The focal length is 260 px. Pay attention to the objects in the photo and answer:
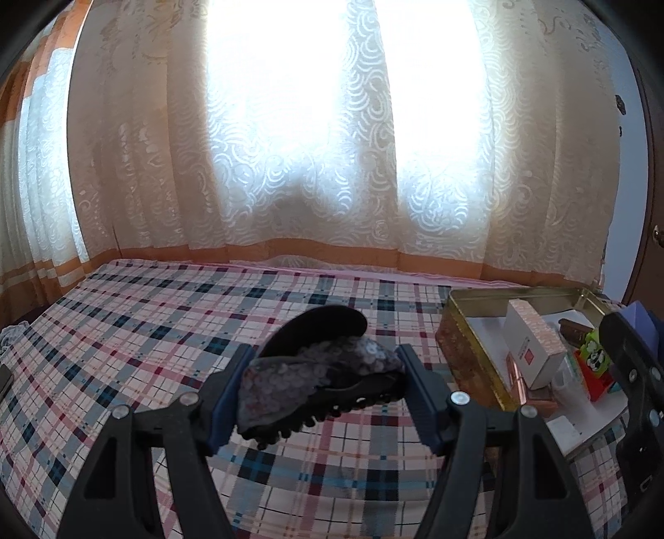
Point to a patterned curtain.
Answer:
[291,166]

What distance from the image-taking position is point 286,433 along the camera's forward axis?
83mm

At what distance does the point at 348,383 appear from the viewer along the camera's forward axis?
90 mm

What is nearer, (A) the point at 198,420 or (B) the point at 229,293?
(A) the point at 198,420

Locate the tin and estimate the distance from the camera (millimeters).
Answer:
(461, 344), 193 millimeters

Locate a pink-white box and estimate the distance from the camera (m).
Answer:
[535,353], 0.144 m

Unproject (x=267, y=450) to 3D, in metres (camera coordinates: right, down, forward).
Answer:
(-0.039, 0.116, 0.146)

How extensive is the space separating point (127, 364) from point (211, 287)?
0.559 ft

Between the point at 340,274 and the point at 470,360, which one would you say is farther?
the point at 340,274

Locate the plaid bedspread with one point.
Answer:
[166,324]

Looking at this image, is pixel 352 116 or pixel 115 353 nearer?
pixel 115 353

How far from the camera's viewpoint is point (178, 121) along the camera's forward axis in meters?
0.280

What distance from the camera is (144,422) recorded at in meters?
0.058

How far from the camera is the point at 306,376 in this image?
3.47 inches

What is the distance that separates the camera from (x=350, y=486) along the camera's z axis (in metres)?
0.122

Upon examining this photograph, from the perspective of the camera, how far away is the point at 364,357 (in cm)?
9.4

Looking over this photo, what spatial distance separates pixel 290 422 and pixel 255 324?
0.662 feet

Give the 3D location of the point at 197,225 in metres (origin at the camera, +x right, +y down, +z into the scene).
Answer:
(-0.216, -0.098, 0.385)

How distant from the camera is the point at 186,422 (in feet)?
0.193

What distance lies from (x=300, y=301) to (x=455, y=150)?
0.934 feet

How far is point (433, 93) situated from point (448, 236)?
206 mm

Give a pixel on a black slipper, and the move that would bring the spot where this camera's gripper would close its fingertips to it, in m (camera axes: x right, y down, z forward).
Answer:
[320,384], offset (-0.001, 0.002, -0.043)
